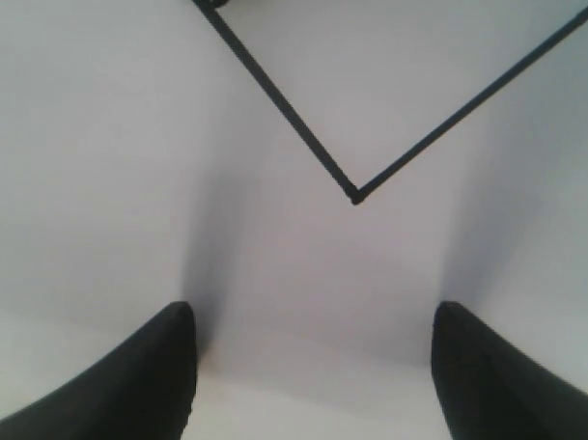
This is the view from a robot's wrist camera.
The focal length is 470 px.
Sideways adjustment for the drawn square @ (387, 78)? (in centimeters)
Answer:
1.9 centimeters to the right
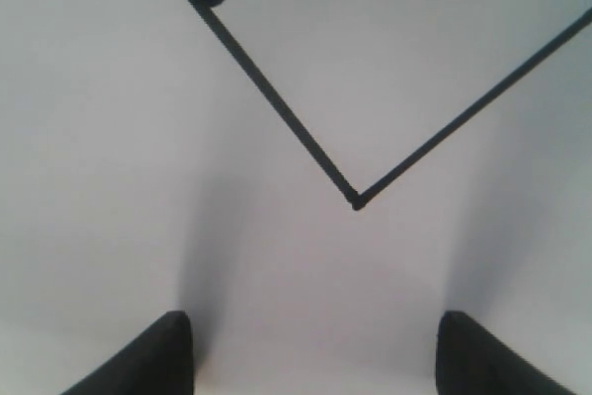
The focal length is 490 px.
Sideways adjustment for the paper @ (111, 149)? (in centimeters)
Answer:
5.3 centimeters to the left
